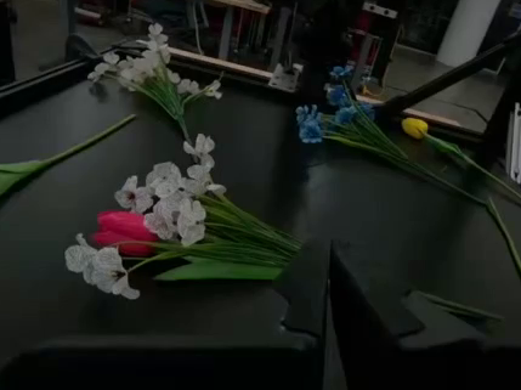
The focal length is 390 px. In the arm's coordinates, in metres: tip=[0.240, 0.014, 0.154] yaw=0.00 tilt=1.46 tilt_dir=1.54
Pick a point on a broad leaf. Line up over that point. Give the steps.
Broad leaf: pixel (1, 181)
Spot straight below the gripper: below the picture
Offset right in the picture ≈ -0.237 m
Offset up in the picture ≈ 0.214 m
Picture right, in the arm's axes = (cos(yaw), sin(yaw)) = (cos(0.00), sin(0.00)) = (1.000, 0.000)
Picture up, in the arm's axes = (-sin(yaw), cos(yaw)) = (0.000, 1.000)
Move = offset right * picture right + offset up * picture up = -0.237 * (1.000, 0.000) + 0.214 * (0.000, 1.000) = (-0.237, 0.214) m
Goal = tip + move = (0.240, 0.014) + (-0.237, 0.214) = (0.003, 0.228) m
Distance to move = sqrt((-0.237)^2 + 0.214^2) = 0.319 m
Lined up before the move (within 0.02 m)? 0.319 >= 0.02, so no
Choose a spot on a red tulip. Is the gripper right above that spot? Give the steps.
Red tulip: pixel (123, 229)
Spot straight below the gripper: below the picture
Offset right in the picture ≈ -0.114 m
Offset up in the picture ≈ 0.162 m
Picture right, in the arm's axes = (cos(yaw), sin(yaw)) = (cos(0.00), sin(0.00)) = (1.000, 0.000)
Picture up, in the arm's axes = (-sin(yaw), cos(yaw)) = (0.000, 1.000)
Move = offset right * picture right + offset up * picture up = -0.114 * (1.000, 0.000) + 0.162 * (0.000, 1.000) = (-0.114, 0.162) m
Goal = tip + move = (0.240, 0.014) + (-0.114, 0.162) = (0.126, 0.176) m
Distance to move = sqrt((-0.114)^2 + 0.162^2) = 0.198 m
Lined up (within 0.02 m)? 0.198 >= 0.02, so no
